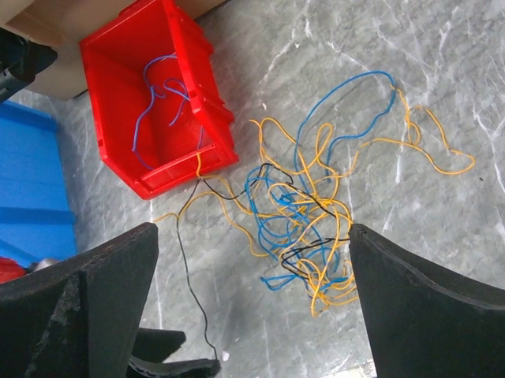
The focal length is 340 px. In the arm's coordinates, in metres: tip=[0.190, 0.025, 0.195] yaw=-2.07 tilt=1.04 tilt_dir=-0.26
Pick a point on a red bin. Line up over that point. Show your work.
Red bin: pixel (150, 147)
Going straight down, the gripper lands at: (334, 229)
Offset right in the picture ≈ -0.210 m
Offset up in the picture ≈ 0.094 m
Picture right, in the arm's axes = (cos(yaw), sin(yaw)) = (cos(-2.07), sin(-2.07)) = (-0.479, -0.878)
Picture up, in the arm's axes = (-sin(yaw), cos(yaw)) = (0.878, -0.479)
Move = offset right * picture right + offset up * picture up = -0.210 * (-0.479, -0.878) + 0.094 * (0.878, -0.479) = (0.183, 0.139) m
Target = tip + move = (0.190, 0.025) + (0.183, 0.139) = (0.373, 0.164) m
Length of the move = sqrt(0.183^2 + 0.139^2) = 0.230 m
Lined up before the move (within 0.02 m)? 0.230 >= 0.02, so no
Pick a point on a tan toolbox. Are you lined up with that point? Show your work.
Tan toolbox: pixel (54, 23)
Going straight down, the gripper lands at: (334, 229)
Offset right in the picture ≈ -0.243 m
Offset up in the picture ≈ 0.198 m
Picture right, in the arm's axes = (cos(yaw), sin(yaw)) = (cos(-2.07), sin(-2.07)) = (-0.479, -0.878)
Picture up, in the arm's axes = (-sin(yaw), cos(yaw)) = (0.878, -0.479)
Move = offset right * picture right + offset up * picture up = -0.243 * (-0.479, -0.878) + 0.198 * (0.878, -0.479) = (0.290, 0.119) m
Target = tip + move = (0.190, 0.025) + (0.290, 0.119) = (0.480, 0.144) m
Length of the move = sqrt(0.290^2 + 0.119^2) = 0.313 m
Lined up (within 0.02 m)? 0.313 >= 0.02, so no
